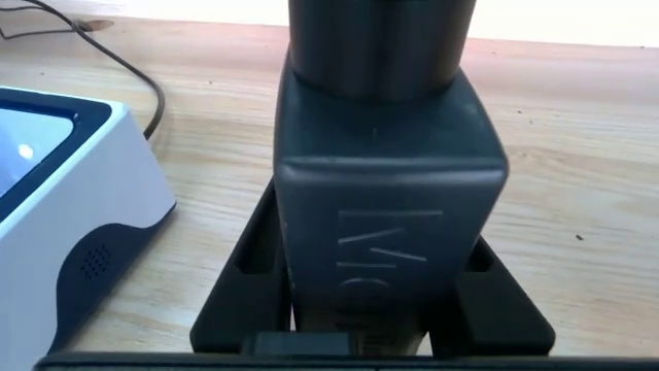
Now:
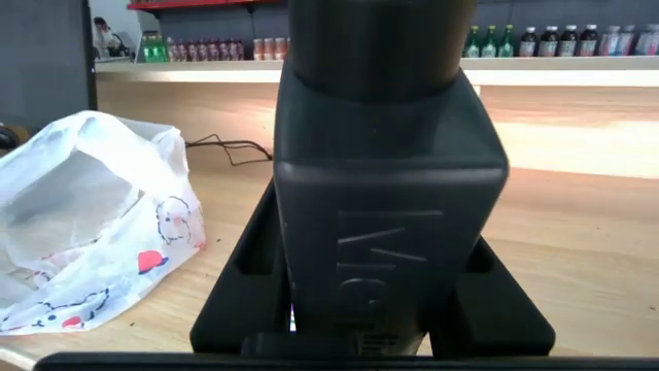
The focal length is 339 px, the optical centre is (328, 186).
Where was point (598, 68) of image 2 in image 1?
out of view
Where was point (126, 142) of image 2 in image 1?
out of view
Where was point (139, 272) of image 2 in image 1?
out of view
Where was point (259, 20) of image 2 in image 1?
out of view
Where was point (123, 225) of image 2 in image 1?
out of view
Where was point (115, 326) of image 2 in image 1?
out of view
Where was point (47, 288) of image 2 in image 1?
out of view
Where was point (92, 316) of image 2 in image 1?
out of view
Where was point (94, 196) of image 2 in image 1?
out of view
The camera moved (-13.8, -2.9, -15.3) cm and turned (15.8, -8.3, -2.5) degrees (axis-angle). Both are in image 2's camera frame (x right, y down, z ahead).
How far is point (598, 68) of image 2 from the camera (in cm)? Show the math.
Same point in image 1: out of view, so can't triangulate
Depth by eye ≈ 38.5 cm
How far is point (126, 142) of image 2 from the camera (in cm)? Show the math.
Same point in image 1: out of view, so can't triangulate
Depth by eye ≈ 42.8 cm
